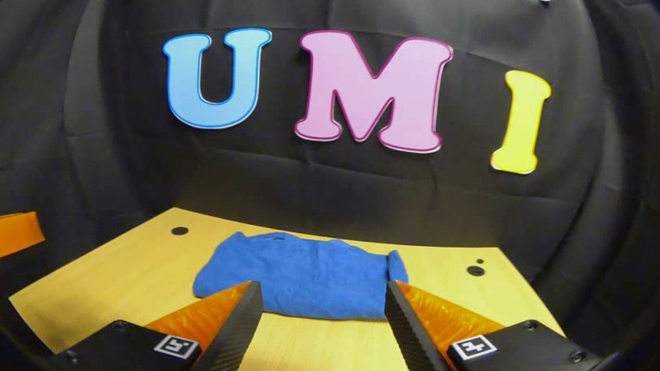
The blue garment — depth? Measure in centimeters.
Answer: Approx. 49.0 centimetres
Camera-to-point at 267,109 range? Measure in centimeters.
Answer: Approx. 59.6 centimetres
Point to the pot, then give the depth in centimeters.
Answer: There isn't a pot in this view.
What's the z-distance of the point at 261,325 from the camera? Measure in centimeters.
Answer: Approx. 36.6 centimetres
